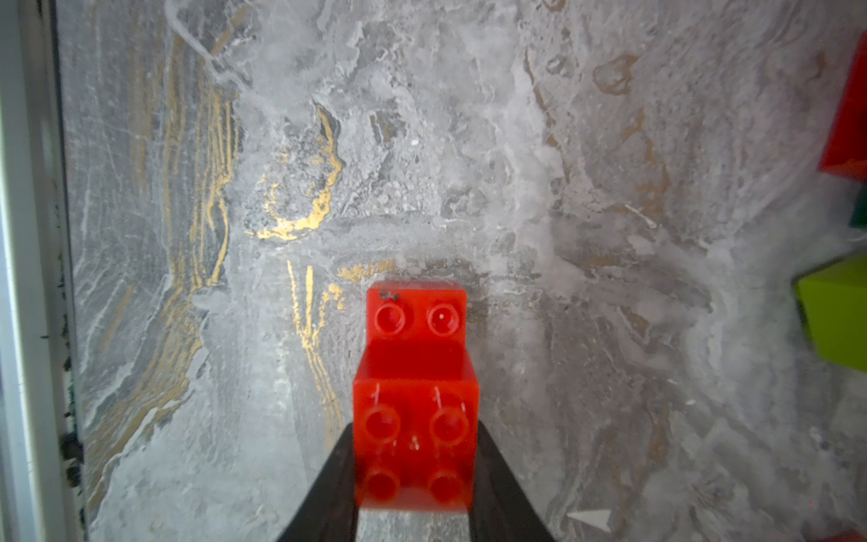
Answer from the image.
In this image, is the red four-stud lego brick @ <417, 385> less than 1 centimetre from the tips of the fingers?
no

